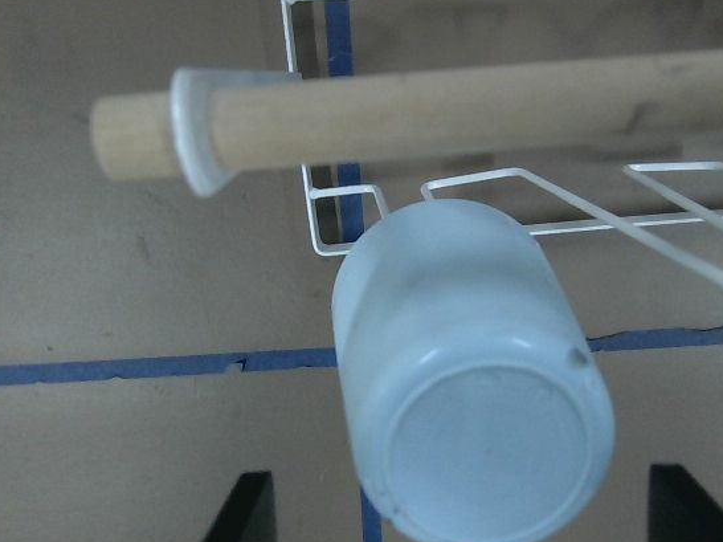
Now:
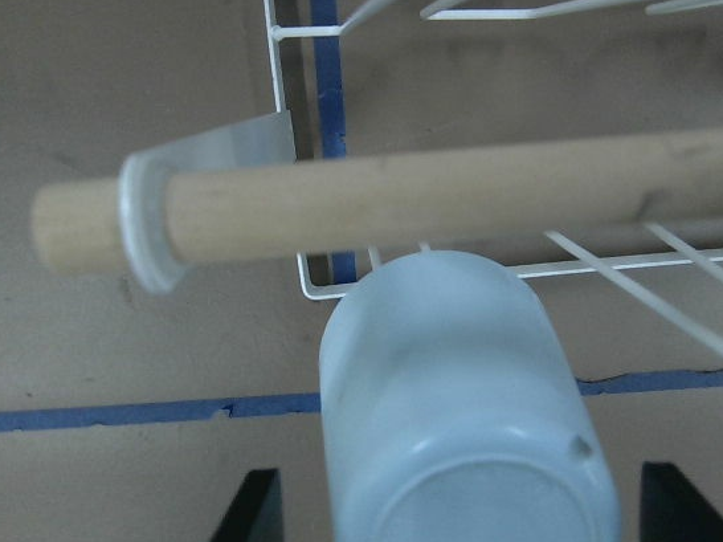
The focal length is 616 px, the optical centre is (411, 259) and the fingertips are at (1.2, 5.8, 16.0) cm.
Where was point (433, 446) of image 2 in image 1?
[443, 354]
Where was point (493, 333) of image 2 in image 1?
[498, 263]
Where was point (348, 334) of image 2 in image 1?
[362, 270]
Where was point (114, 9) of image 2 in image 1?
out of view
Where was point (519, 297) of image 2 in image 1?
[521, 238]
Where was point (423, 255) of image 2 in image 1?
[428, 203]
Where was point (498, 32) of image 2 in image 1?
out of view
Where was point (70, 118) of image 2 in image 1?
[91, 80]
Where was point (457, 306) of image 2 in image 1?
[464, 242]
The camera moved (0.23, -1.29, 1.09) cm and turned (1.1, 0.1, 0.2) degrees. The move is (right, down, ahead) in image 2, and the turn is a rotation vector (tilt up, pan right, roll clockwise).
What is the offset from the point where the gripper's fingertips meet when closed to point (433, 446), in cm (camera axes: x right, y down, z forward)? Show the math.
Same point in image 1: (443, 354)
Lens distortion: small
Corrected for the turn = (443, 354) rotated by (-1.1, -0.1, -0.2) degrees = (442, 366)
Disparity in y = 366 - 446 = -80 px
Pixels from centre = 366 - 259 = 107 px
Depth = (focal length · move down - pixels from centre · move ahead) / disparity = (616 · (-1.29) - 107 · 1.09) / (-80) = (-794.64 - 116.63) / (-80) = -911.27 / (-80) = 11.4 cm
Right of the camera = (x - centre x) · depth / focal length = (433 - 411) · 11.4 / 616 = 0.4 cm
Down from the camera = (y - centre y) · depth / focal length = (446 - 259) · 11.4 / 616 = 3.5 cm
From the fingertips = (right, down, depth) - fingertips = (0.4, 3.5, 11.4) - (1.2, 5.8, 16.0) = (-0.8, -2.3, -4.6) cm
Between the fingers? no
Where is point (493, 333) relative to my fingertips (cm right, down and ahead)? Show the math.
Same point in image 1: (498, 263)
Lens distortion: small
Corrected for the turn = (498, 263) rotated by (-1.1, -0.1, -0.2) degrees = (497, 275)
Disparity in y = 275 - 333 = -58 px
Pixels from centre = 275 - 259 = 16 px
Depth = (focal length · move down - pixels from centre · move ahead) / disparity = (616 · (-1.29) - 16 · 1.09) / (-58) = (-794.64 - 17.44) / (-58) = -812.08 / (-58) = 14.0 cm
Right of the camera = (x - centre x) · depth / focal length = (493 - 411) · 14.0 / 616 = 1.9 cm
Down from the camera = (y - centre y) · depth / focal length = (333 - 259) · 14.0 / 616 = 1.7 cm
From the fingertips = (right, down, depth) - fingertips = (1.9, 1.7, 14.0) - (1.2, 5.8, 16.0) = (0.7, -4.1, -2.0) cm
Between the fingers? no
